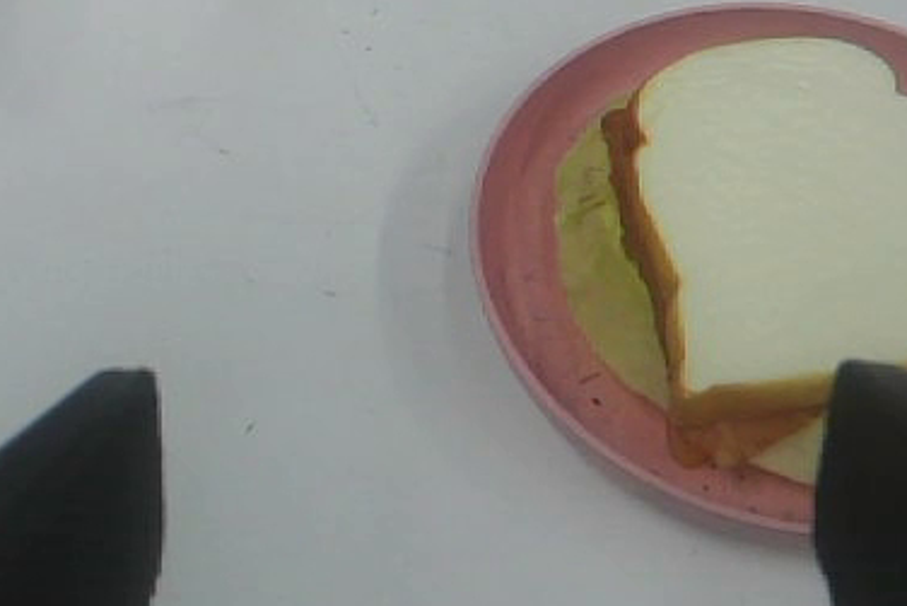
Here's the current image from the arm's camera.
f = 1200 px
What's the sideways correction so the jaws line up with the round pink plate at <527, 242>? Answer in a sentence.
Measured sideways from the fingers, the position of the round pink plate at <527, 242> is 0.019 m to the right.
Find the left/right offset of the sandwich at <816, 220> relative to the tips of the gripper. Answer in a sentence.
The sideways correction needed to align the end effector with the sandwich at <816, 220> is 0.107 m to the right.
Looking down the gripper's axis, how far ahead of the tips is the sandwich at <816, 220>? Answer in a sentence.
Counting only the direction the gripper points, the sandwich at <816, 220> is ahead of the jaw tips by 0.237 m.
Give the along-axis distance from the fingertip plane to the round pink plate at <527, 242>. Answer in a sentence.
The approach depth from the fingertips to the round pink plate at <527, 242> is about 0.278 m.
